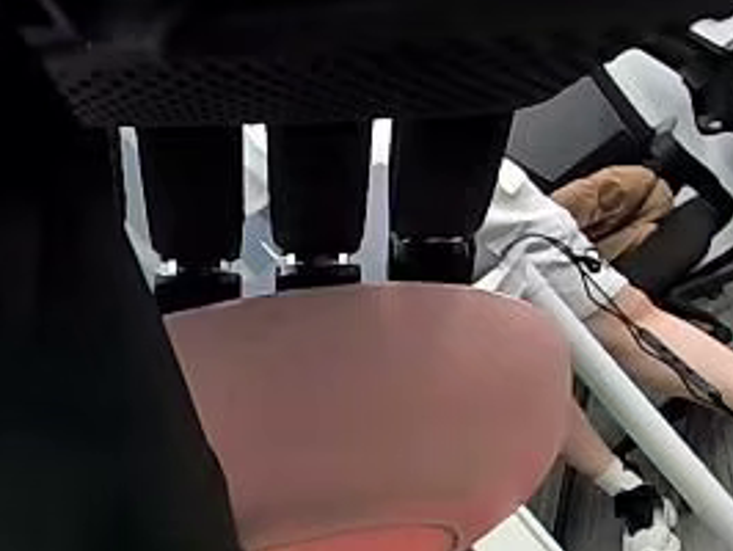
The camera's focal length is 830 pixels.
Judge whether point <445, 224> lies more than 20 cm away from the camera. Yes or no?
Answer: No
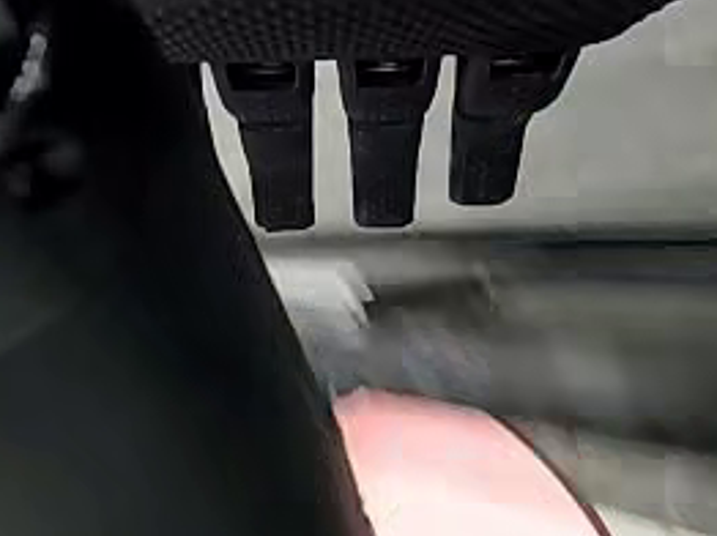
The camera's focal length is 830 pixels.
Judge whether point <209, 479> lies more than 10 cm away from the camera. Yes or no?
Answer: No
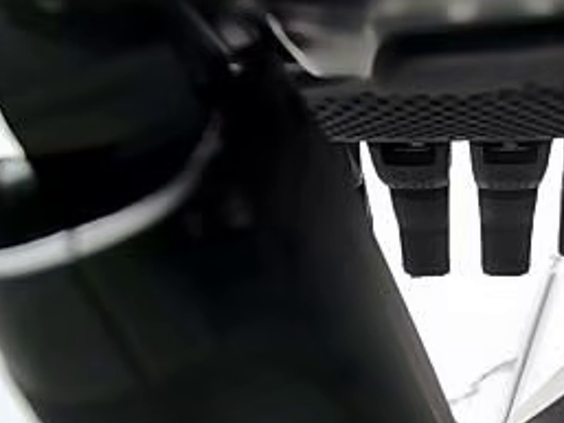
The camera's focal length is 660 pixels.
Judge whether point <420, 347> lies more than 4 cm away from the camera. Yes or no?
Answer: Yes
